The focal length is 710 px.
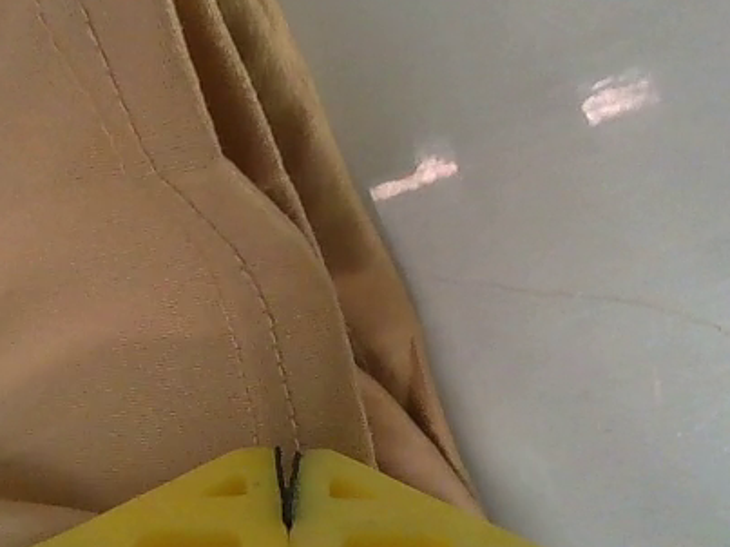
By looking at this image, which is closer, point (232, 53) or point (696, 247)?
point (232, 53)

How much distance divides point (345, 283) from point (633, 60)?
5.5 cm

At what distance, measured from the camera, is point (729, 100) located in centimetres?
10.9

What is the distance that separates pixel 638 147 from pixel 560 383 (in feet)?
0.165

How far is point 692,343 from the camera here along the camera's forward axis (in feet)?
0.450

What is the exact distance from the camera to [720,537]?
172mm

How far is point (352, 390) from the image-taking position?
0.414 feet

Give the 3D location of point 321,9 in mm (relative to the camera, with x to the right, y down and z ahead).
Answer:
(-6, -37, 98)

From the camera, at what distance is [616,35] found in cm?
10.2

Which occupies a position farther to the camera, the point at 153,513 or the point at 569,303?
the point at 569,303

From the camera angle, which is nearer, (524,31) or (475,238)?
(524,31)

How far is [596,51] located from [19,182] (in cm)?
9.1

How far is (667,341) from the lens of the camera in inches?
5.39

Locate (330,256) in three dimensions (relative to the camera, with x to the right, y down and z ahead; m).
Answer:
(-0.006, -0.003, 0.119)

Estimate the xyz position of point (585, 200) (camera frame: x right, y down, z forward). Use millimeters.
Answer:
(35, -12, 118)

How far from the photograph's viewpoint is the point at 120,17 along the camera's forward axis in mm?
91

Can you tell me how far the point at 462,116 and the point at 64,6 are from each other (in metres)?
0.060

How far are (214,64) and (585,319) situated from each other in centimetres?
8.0

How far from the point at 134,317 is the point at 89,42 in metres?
0.052

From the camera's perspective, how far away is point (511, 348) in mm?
137

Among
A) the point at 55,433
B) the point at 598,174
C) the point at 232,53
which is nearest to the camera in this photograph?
the point at 232,53

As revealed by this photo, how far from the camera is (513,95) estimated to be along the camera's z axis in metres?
0.107

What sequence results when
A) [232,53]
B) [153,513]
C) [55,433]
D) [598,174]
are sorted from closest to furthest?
1. [153,513]
2. [232,53]
3. [598,174]
4. [55,433]
